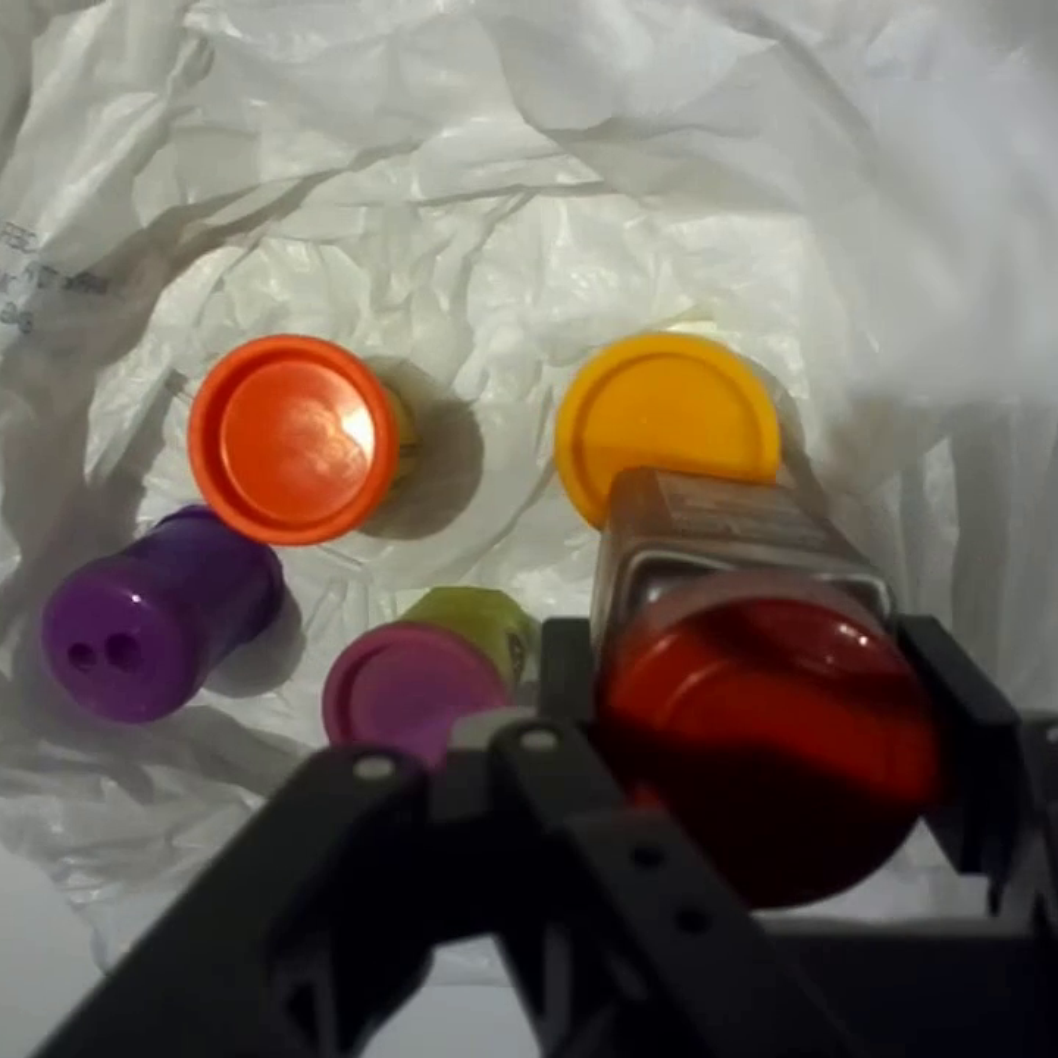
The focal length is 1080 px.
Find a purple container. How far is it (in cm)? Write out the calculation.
Pixel: (171, 600)
Edge pixels: (109, 556), (212, 666)
Span in the image = sqrt((212 - 109)**2 + (666 - 556)**2) = 151 px
True span ~ 4.0 cm
Distance from the camera = focal length * true span / span in the image = 1080 * 4.0 / 151 = 28.6 cm
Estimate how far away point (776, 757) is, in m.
0.14
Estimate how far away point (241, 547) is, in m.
0.32
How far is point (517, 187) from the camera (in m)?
0.28
